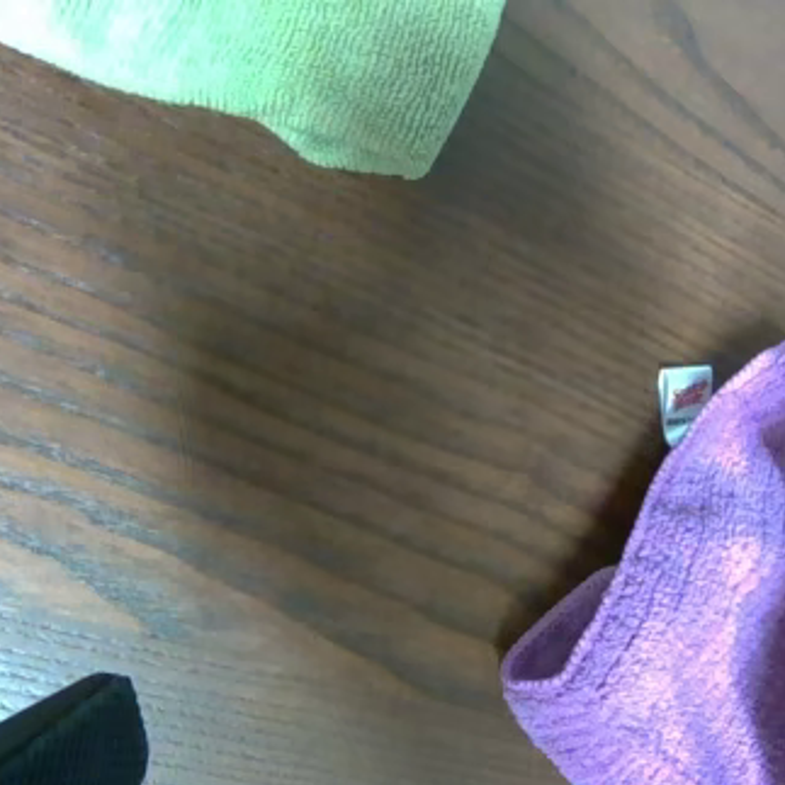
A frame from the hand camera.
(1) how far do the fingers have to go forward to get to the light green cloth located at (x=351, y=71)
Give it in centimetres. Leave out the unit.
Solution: 13.9
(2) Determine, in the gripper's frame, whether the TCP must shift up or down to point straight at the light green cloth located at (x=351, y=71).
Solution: up
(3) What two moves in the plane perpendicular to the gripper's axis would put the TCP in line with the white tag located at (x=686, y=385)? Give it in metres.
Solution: right 0.065 and down 0.029
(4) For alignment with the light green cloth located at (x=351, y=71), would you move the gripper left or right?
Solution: left
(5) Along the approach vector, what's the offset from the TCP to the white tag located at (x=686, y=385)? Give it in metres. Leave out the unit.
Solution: 0.177
